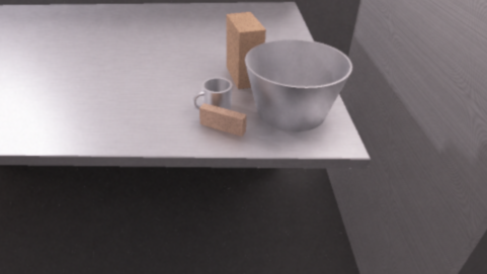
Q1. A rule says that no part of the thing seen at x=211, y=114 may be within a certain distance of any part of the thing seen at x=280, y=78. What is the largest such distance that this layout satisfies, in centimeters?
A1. roughly 4 cm

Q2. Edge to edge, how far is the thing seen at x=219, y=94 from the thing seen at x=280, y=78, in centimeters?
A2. roughly 4 cm

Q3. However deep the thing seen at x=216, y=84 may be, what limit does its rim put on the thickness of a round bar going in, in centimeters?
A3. roughly 6 cm

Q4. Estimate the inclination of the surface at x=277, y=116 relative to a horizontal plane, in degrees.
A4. roughly 76 degrees

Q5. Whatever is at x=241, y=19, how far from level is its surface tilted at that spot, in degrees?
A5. roughly 0 degrees

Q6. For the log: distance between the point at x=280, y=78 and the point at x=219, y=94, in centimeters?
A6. roughly 19 cm

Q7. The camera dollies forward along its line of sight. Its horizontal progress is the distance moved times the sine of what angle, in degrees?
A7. roughly 51 degrees

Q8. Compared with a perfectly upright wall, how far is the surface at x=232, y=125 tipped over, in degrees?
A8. roughly 0 degrees

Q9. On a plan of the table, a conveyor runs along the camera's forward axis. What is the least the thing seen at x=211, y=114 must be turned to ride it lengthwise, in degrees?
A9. roughly 69 degrees

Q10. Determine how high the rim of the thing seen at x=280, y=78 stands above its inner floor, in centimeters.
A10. roughly 13 cm

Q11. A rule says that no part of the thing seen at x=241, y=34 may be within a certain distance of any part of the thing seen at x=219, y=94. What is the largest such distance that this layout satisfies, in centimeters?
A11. roughly 6 cm

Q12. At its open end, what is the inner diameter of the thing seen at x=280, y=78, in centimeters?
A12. roughly 21 cm

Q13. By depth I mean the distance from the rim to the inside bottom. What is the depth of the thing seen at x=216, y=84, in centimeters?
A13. roughly 6 cm

